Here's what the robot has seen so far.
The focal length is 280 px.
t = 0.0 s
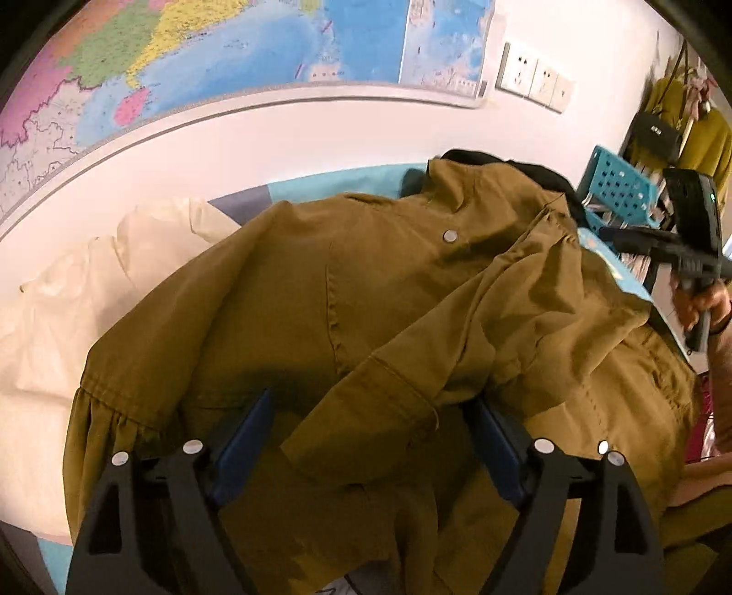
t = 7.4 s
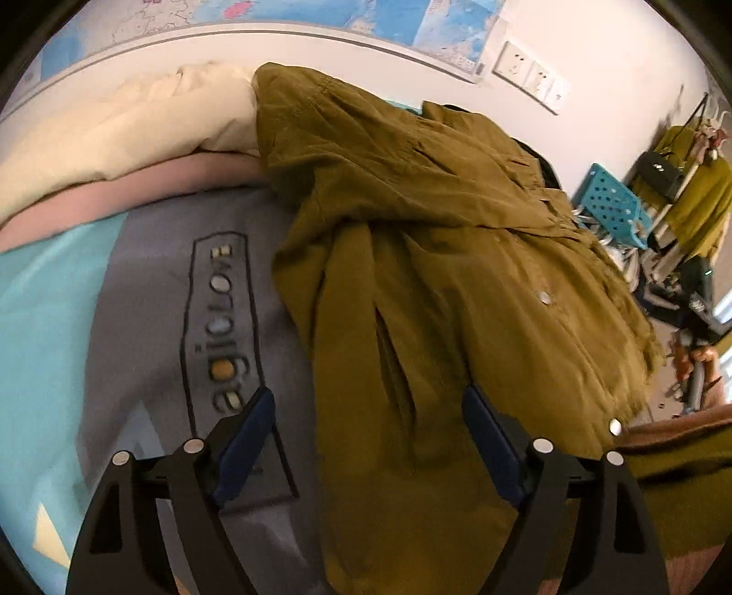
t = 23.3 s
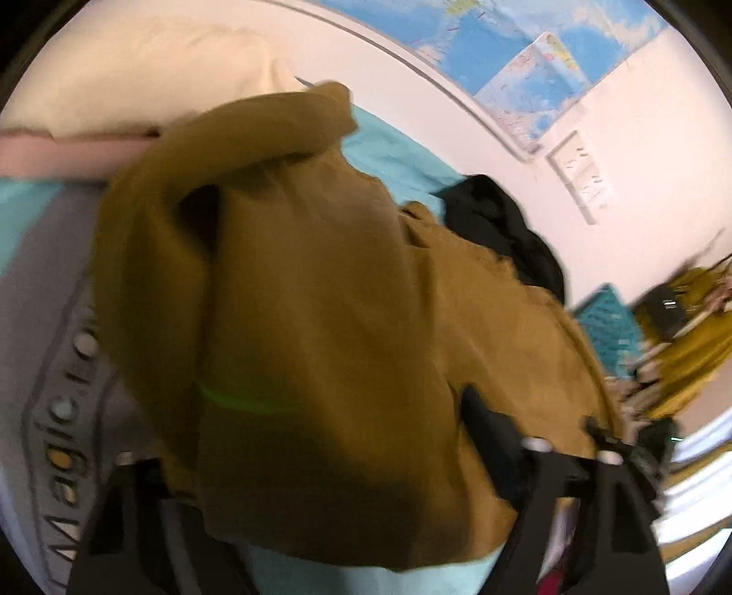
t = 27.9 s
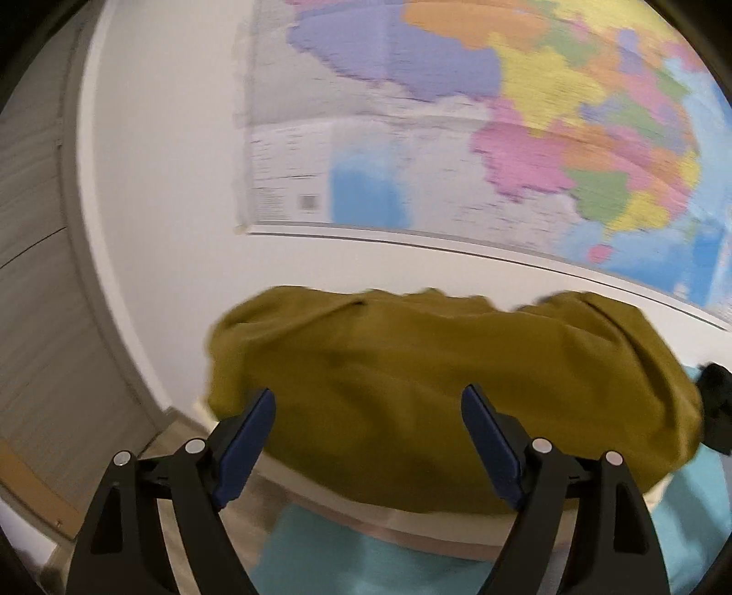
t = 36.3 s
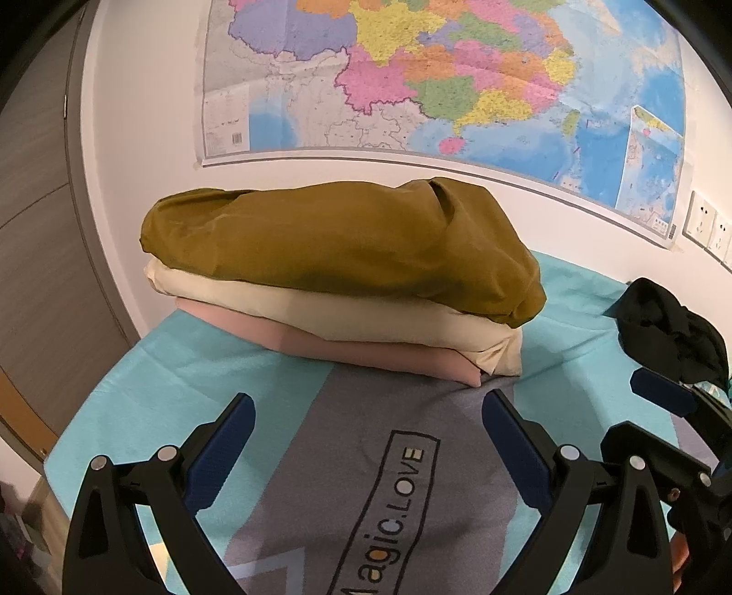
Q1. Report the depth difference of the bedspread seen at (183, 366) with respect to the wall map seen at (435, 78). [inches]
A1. -1.8 in.

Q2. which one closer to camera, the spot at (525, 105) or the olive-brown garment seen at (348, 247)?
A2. The olive-brown garment seen at (348, 247).

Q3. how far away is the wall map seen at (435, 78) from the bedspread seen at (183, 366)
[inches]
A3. 18.7 in.

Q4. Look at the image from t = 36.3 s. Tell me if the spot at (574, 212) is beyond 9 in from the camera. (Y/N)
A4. Y.

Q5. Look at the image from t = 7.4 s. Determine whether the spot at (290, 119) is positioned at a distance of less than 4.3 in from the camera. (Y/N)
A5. N.

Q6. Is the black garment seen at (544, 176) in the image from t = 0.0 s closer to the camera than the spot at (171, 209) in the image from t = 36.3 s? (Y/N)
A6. N.

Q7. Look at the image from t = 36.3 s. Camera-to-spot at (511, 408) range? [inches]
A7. 3.8 in.

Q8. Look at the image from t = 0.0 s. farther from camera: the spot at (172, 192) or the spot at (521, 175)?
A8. The spot at (521, 175).

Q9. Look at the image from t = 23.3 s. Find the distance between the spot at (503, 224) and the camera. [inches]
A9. 14.1 in.

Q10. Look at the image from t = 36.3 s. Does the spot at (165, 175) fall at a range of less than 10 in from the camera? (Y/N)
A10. N.

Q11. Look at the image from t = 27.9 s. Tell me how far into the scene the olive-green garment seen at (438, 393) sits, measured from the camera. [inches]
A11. 8.1 in.

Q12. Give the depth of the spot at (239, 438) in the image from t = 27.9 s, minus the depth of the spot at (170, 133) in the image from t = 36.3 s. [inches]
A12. -14.7 in.

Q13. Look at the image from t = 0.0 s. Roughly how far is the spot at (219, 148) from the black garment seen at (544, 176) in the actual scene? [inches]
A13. 18.7 in.

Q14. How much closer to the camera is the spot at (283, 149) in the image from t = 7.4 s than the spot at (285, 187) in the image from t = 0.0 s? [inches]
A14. 4.3 in.

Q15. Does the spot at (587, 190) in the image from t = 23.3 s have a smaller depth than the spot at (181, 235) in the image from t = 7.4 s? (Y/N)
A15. N.

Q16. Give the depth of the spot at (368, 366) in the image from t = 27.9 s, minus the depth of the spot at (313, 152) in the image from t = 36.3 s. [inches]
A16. -6.7 in.

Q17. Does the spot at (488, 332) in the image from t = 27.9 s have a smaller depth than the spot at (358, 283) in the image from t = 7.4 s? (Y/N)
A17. N.

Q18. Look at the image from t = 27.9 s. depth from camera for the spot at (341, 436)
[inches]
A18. 7.1 in.

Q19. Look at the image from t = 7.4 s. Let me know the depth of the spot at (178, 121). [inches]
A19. 5.4 in.

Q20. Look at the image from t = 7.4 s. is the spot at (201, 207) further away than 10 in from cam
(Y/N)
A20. N.

